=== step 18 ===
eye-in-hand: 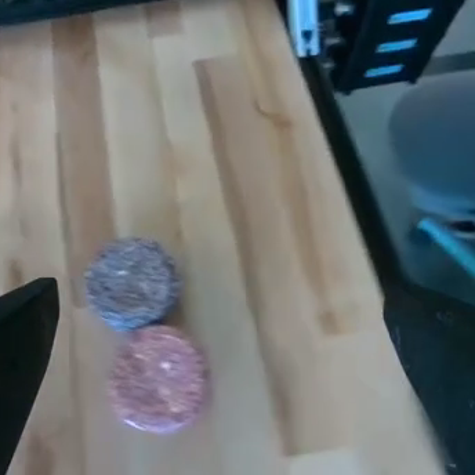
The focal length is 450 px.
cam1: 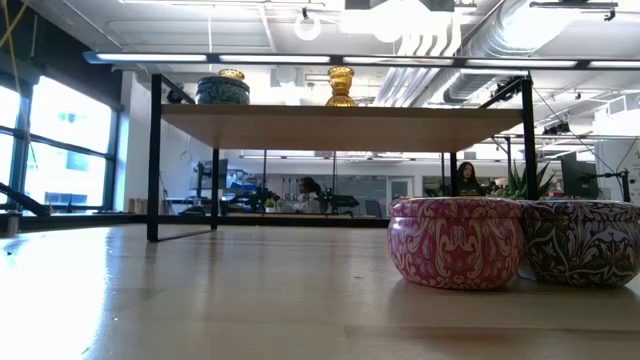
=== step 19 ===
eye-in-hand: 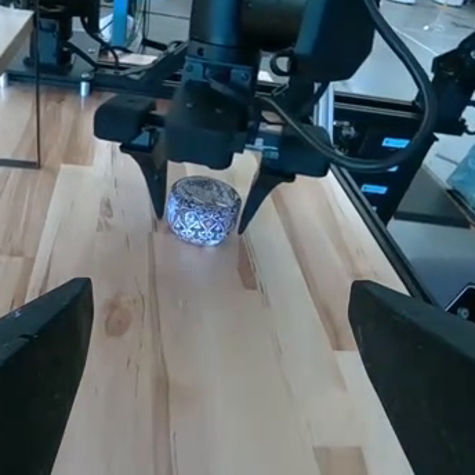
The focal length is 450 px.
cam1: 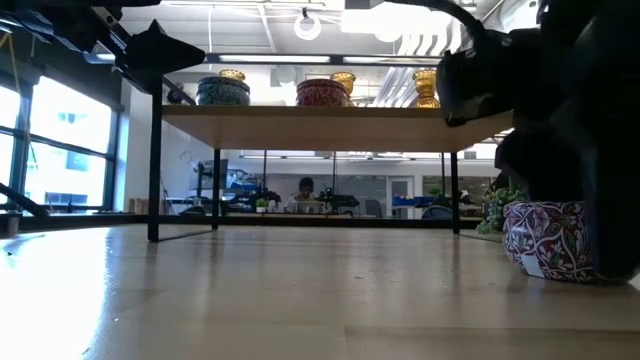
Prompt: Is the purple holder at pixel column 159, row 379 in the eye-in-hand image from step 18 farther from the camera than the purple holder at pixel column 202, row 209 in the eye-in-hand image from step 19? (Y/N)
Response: N

